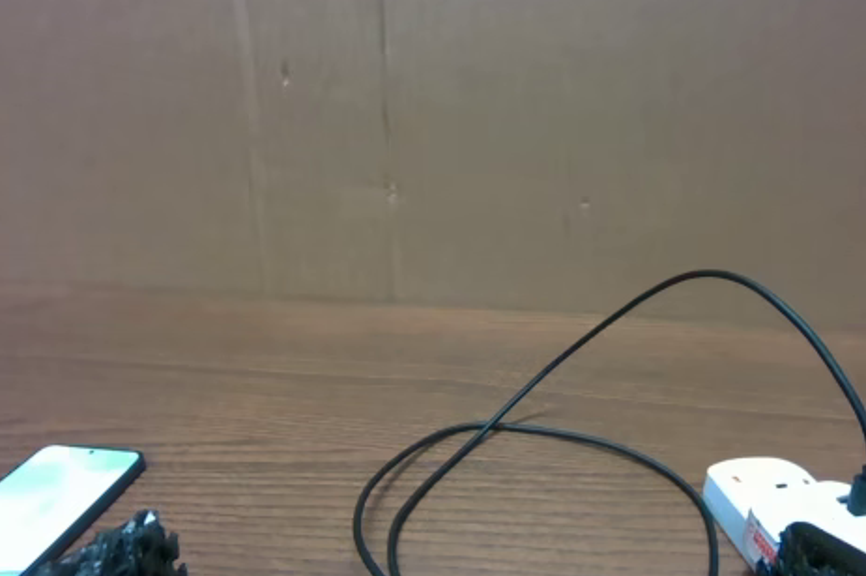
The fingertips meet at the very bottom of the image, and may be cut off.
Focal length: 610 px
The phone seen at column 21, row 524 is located 14.5 inches from the end effector's fingertips.
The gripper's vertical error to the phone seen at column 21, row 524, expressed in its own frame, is 6.8 inches down.
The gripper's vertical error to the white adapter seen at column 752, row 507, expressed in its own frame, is 5.4 inches down.
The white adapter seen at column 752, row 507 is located 10.0 inches from the end effector's fingertips.
